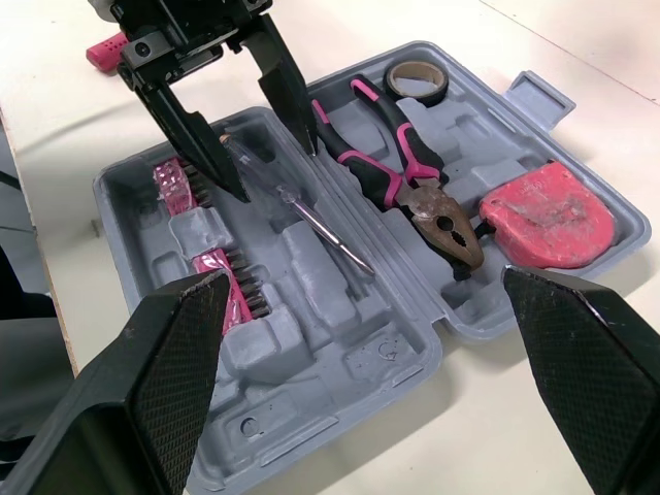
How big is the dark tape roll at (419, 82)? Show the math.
Real span ≈ 4.4 cm
Opposite edges: (384, 75), (447, 88)
Span in the image = √((447 − 384)² + (88 − 75)²) = 64 px
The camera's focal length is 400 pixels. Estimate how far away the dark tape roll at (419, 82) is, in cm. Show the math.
Depth = focal length × real span ÷ span in the image = 400 × 4.4 ÷ 64 = 27.5 cm
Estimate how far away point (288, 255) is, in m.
0.212
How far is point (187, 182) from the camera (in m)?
0.236
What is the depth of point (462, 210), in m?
0.213
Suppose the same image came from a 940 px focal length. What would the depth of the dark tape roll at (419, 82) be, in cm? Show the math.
Depth = focal length × real span ÷ span in the image = 940 × 4.4 ÷ 64 = 64.6 cm
